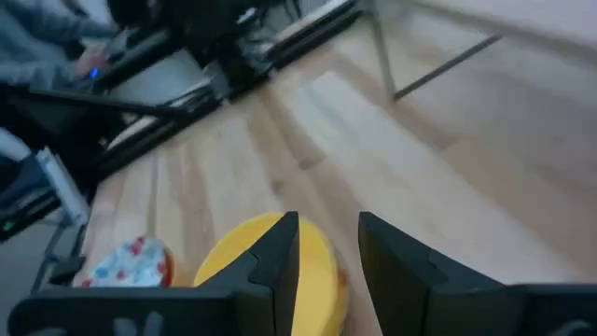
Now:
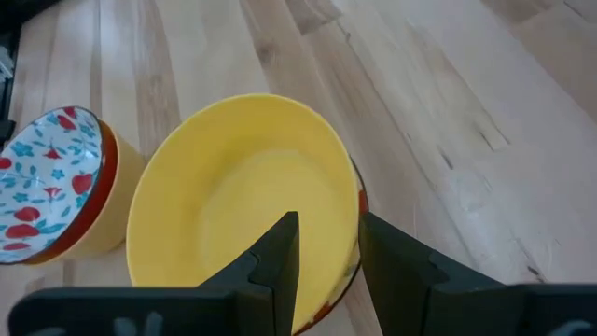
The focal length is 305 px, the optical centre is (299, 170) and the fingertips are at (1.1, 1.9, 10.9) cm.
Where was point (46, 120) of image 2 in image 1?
[121, 248]
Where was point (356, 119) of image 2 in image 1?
[343, 223]
